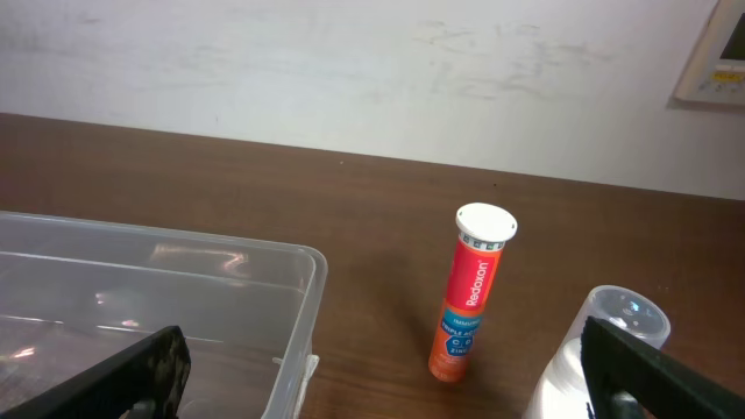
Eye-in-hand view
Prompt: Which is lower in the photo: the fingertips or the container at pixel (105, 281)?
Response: the fingertips

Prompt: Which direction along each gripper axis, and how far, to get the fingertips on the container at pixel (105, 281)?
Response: 189 millimeters left, 87 millimeters down, 148 millimeters forward

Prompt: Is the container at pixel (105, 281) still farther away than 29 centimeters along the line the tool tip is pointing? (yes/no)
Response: no

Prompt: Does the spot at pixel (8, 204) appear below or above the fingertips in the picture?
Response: above

